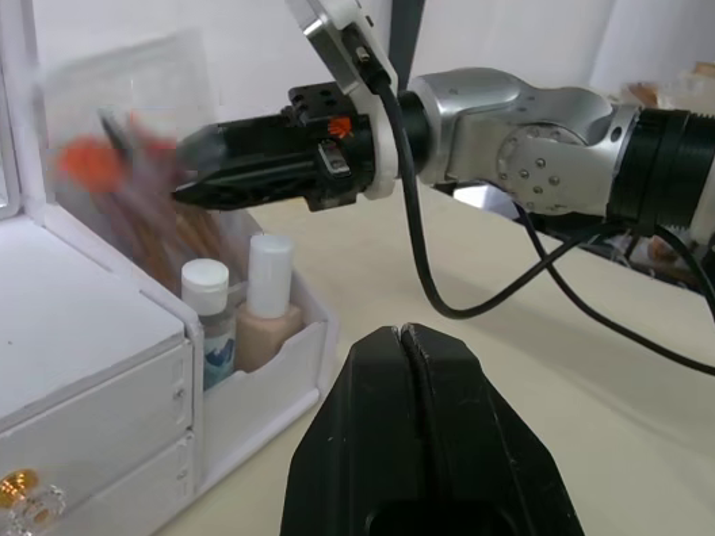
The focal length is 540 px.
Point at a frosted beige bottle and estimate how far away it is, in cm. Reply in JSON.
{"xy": [266, 320], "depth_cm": 30.6}
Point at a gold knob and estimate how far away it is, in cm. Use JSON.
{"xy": [16, 483], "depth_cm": 17.5}
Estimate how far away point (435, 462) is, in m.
0.062
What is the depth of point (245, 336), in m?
0.306
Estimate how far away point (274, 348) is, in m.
0.309
